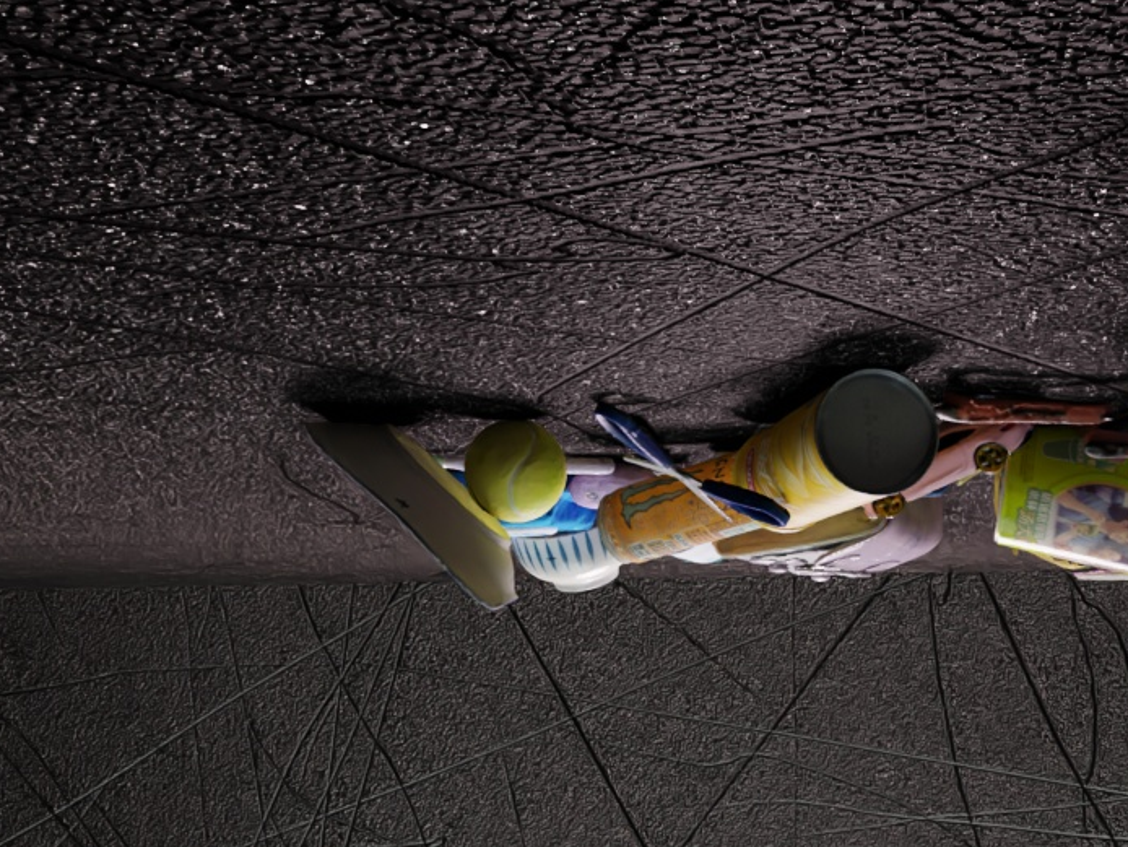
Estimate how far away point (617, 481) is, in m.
1.165
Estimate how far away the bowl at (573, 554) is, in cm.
133.1
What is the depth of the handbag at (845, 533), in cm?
118.1
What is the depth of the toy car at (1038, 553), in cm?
112.1
